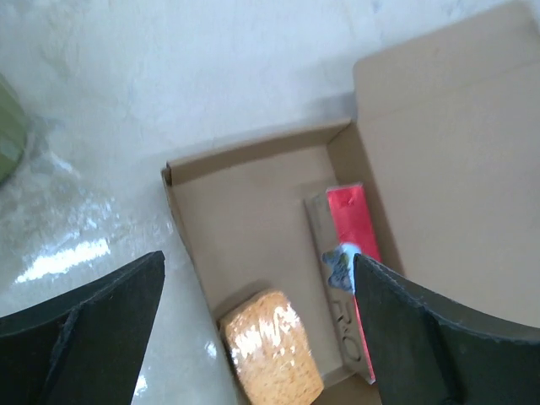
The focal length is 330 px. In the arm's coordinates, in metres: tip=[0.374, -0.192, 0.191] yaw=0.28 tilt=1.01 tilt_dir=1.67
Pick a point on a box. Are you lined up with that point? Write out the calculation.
Box: at (443, 152)
Spot straight below the gripper: (213, 255)
Offset right in the image ≈ 0.202 m
Offset up in the image ≈ 0.097 m
Image right, in the arm's axes = (cos(yaw), sin(yaw)) = (cos(0.28), sin(0.28)) = (0.961, 0.276)
Image up, in the arm's axes = (-sin(yaw), cos(yaw)) = (-0.276, 0.961)
Move = offset right × image right + offset up × image up = 0.202 × (0.961, 0.276) + 0.097 × (-0.276, 0.961) = (0.167, 0.149) m
Target = tip + move = (0.374, -0.192) + (0.167, 0.149) = (0.541, -0.043) m
Length of the move = √(0.167² + 0.149²) = 0.224 m
Lined up (within 0.02 m)? 0.224 ≥ 0.02, so no
